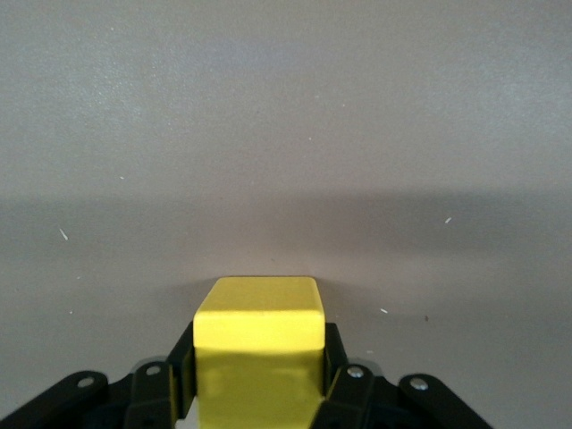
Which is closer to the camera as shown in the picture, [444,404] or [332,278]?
[444,404]

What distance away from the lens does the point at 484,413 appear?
18.8cm

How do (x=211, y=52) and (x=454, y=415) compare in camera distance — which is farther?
(x=211, y=52)

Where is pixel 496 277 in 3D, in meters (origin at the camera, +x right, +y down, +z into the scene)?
(0.104, 0.031, 0.172)

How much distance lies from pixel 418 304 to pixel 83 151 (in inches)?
7.18

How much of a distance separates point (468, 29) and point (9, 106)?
21.4 cm

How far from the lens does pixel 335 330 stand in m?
0.14

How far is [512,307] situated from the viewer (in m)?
0.17

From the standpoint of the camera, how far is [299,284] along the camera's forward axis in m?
0.16

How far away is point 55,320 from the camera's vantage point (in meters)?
0.18

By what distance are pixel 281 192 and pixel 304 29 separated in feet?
0.24

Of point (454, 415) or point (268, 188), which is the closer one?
point (454, 415)

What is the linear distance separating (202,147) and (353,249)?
0.289 feet

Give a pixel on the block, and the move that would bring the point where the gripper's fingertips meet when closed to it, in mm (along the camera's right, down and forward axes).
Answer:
(259,336), offset (0, -13, -30)

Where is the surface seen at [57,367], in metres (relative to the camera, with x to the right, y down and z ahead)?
(-0.127, 0.084, 0.189)

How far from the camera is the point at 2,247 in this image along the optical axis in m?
0.18

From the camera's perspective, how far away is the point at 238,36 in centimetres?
15.4

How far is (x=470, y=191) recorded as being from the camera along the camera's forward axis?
164 millimetres
